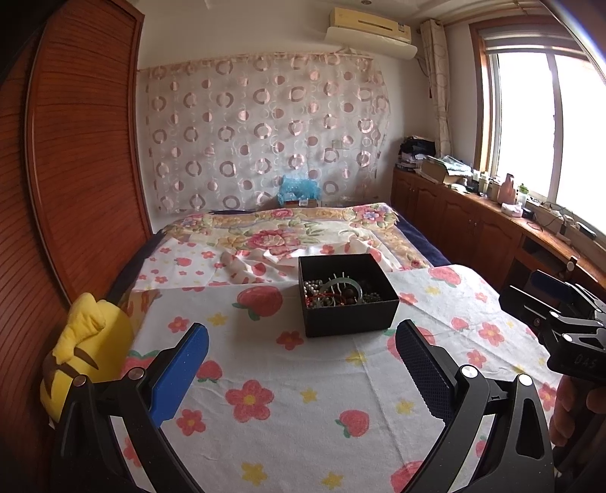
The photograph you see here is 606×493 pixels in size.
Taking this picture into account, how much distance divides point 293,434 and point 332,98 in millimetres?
2236

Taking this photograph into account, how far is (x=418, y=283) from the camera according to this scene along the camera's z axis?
41.2 centimetres

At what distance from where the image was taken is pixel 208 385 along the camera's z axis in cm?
23.6

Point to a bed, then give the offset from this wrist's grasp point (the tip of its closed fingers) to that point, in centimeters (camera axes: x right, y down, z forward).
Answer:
(341, 410), offset (4.3, 13.3, 8.5)

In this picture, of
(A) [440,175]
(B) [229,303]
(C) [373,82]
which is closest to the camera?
(B) [229,303]

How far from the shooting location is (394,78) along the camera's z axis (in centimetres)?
164.8

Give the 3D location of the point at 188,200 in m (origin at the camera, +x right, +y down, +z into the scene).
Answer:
(-1.084, -0.542, 1.975)

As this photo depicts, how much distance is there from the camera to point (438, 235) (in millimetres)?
1635

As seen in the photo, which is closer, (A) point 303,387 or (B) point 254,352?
(A) point 303,387

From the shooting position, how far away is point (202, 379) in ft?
0.79

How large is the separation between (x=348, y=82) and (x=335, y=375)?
2.25 metres

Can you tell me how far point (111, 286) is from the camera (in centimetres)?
73.0

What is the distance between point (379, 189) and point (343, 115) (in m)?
0.83

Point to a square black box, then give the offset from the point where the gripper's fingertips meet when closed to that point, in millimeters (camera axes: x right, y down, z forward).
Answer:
(350, 315), offset (63, 40, 163)

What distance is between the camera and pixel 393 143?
2.00m

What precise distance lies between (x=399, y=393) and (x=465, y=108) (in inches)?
90.62

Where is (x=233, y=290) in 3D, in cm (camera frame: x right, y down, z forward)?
(-12.2, 5.7, 39.7)

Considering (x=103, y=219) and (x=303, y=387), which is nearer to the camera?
(x=303, y=387)

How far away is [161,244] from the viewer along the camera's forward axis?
1003 millimetres
